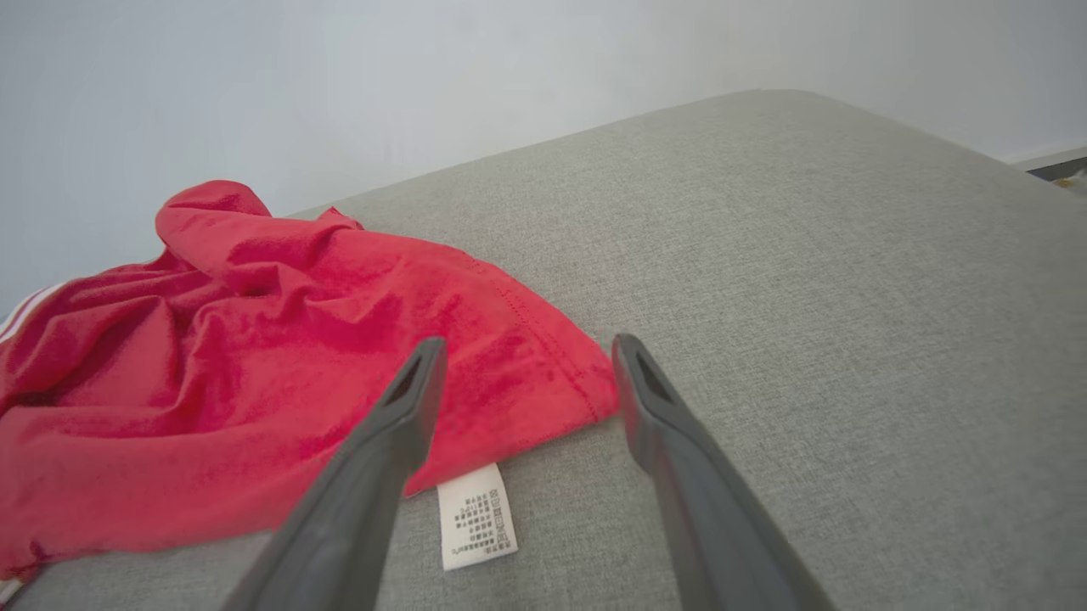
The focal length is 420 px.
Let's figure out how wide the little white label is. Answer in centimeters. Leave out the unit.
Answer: 2.6
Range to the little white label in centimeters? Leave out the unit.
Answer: 15.1
